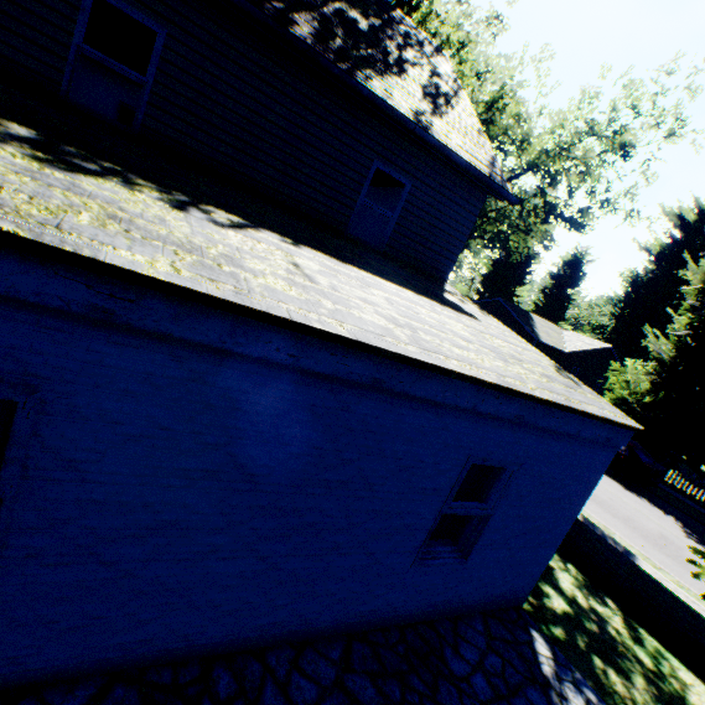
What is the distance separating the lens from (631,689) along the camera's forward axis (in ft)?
19.6

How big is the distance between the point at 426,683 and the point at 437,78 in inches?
504

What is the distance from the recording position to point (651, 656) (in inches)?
274

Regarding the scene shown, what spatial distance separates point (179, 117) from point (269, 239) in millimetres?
3512

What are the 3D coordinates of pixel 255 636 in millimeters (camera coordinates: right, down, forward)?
(-990, 2889, 4051)

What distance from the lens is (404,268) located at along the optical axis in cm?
832

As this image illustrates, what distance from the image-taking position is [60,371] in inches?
92.2

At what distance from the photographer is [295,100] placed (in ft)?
22.5

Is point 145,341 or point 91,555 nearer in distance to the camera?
point 145,341

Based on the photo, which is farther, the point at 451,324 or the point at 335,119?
the point at 335,119

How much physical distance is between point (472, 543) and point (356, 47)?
9.03 meters

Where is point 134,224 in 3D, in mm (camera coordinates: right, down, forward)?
(-1572, -921, 2781)

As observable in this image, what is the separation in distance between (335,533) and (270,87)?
22.7ft

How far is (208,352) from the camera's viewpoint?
2.72 meters

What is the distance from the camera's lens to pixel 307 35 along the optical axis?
21.5ft

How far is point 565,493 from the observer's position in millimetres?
5922

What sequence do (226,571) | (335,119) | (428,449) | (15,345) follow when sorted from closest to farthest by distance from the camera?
(15,345)
(226,571)
(428,449)
(335,119)

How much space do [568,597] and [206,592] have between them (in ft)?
23.0

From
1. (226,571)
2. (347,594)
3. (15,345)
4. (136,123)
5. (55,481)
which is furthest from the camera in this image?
(136,123)

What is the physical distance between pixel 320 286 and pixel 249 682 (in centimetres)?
385

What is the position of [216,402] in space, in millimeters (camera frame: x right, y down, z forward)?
(-1005, 362, 2884)

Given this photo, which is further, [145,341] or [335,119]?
[335,119]

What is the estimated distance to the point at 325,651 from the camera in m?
4.44
